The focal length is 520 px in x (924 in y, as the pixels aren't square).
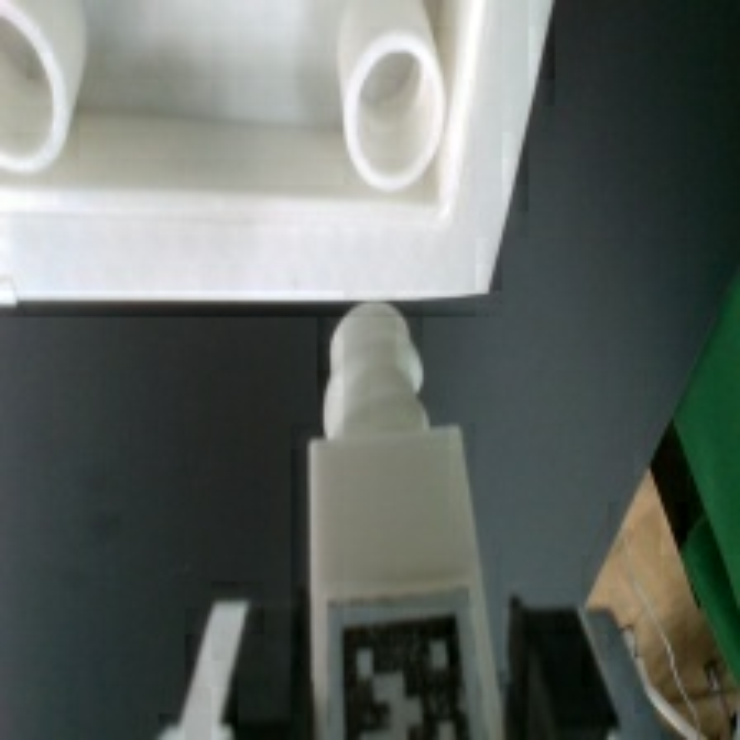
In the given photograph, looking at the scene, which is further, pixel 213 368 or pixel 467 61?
pixel 213 368

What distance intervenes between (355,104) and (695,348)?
22.0 centimetres

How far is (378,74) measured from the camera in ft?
0.613

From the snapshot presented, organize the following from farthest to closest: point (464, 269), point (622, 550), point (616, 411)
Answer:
point (622, 550), point (616, 411), point (464, 269)

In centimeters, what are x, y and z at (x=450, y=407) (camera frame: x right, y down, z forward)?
(4.0, 1.3, 27.5)

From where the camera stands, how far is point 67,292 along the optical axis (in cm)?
17.8

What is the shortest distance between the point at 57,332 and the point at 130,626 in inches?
5.48

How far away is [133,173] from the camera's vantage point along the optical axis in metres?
0.171

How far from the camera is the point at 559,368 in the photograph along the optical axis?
0.899 feet

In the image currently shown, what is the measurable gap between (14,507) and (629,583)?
1.901m

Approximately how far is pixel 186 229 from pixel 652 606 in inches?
81.60

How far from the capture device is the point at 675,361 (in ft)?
0.938

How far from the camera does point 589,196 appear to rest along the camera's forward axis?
230mm

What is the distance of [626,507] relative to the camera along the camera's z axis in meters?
0.340

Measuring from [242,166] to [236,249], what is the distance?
0.016 metres

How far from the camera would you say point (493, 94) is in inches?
6.66

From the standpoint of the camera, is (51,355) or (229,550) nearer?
(51,355)

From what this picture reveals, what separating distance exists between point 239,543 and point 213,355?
8.5cm

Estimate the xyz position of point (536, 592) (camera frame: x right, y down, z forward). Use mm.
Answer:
(114, 91, 369)

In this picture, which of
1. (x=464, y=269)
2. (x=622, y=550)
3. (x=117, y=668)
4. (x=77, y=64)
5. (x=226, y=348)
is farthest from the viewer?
(x=622, y=550)

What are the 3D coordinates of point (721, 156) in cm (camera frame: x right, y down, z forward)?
(15.3, -5.2, 23.1)

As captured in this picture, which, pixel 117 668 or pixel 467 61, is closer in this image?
pixel 467 61

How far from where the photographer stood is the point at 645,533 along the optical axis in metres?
1.689
